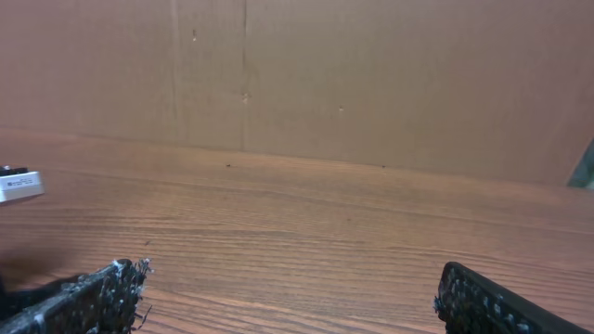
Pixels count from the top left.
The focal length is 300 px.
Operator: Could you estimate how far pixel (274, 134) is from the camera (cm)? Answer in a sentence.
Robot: The distance between the lens and pixel (274, 134) is 62.1 centimeters.
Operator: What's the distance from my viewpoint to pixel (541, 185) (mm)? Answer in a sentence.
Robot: In this image, the depth of pixel (541, 185) is roughly 581 millimeters.
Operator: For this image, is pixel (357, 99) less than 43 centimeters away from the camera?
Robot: No
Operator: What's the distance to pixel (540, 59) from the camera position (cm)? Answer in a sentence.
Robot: Pixel (540, 59) lies at roughly 51.0 centimeters from the camera.
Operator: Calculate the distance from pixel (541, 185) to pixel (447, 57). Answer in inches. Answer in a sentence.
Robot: distance from pixel (541, 185) to pixel (447, 57) is roughly 12.4 inches
